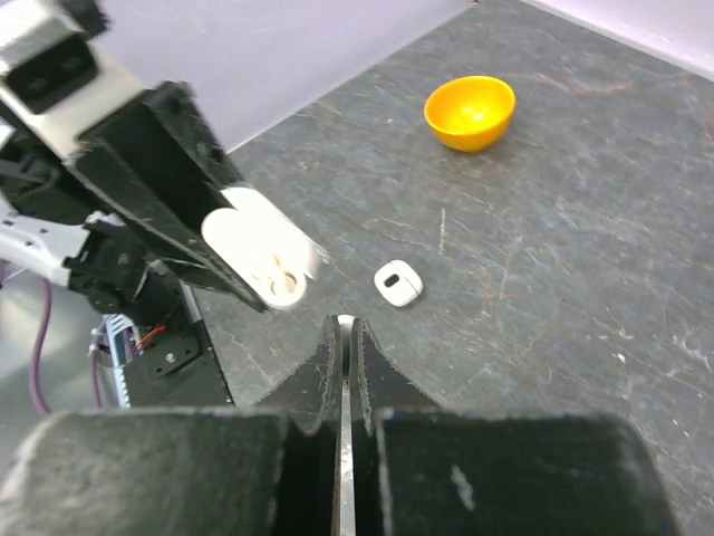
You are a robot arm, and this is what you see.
Question: the depth at the spot at pixel x=359, y=360? No need to be exact.
Answer: 0.11 metres.

Question: Estimate how far from the lens the spot at pixel x=289, y=201 is. No need to be exact.
Answer: 0.63 metres.

Question: Give the 3D distance separating the spot at pixel x=647, y=102 and the spot at pixel x=141, y=369. No need to be exact.
Answer: 0.72 metres.

Question: What's the distance to the spot at pixel x=647, y=102 from the camera position? No need to be exact.
Answer: 0.55 metres.

